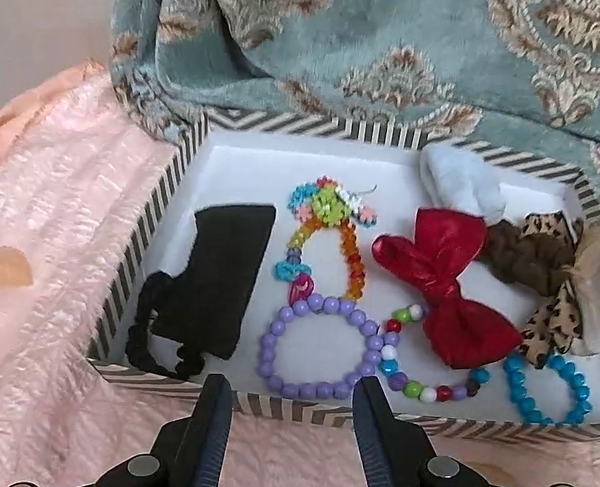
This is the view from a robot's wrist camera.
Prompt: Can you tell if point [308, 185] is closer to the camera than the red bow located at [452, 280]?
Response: no

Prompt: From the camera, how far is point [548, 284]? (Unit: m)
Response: 0.241 m from the camera.

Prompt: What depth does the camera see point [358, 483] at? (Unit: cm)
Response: The depth is 18.2 cm.

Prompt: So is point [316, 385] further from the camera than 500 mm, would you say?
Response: no

